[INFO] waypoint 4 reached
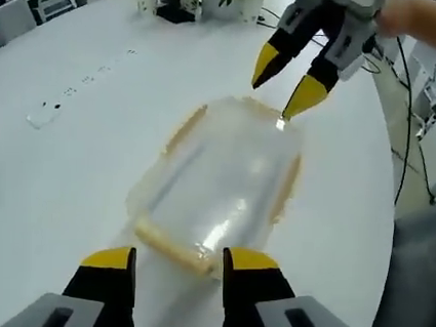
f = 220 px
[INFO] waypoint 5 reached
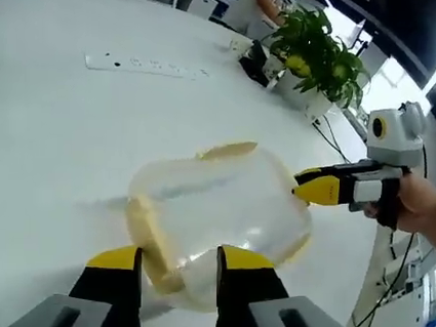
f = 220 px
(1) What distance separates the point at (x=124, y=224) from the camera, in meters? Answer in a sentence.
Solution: The point at (x=124, y=224) sits about 0.176 m away.
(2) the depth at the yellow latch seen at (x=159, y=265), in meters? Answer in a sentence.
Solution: That's 0.110 m.
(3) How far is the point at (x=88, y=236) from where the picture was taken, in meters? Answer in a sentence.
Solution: I'd estimate 0.149 m.
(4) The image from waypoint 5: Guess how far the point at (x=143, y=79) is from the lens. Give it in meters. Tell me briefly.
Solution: About 0.317 m from the camera.
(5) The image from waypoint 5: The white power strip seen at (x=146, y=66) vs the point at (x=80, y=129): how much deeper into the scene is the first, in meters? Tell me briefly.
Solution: 0.146 m more distance.
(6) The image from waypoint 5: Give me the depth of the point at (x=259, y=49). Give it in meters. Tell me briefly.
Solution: Somewhere near 0.709 m.
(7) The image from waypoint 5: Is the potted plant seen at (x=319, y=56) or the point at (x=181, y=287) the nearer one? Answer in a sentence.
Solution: The point at (x=181, y=287) sits closer.
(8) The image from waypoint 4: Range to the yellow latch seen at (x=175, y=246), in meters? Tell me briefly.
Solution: Estimated at 0.138 m.
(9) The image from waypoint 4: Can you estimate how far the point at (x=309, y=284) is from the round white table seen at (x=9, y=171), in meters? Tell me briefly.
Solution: Close to 0.414 m.
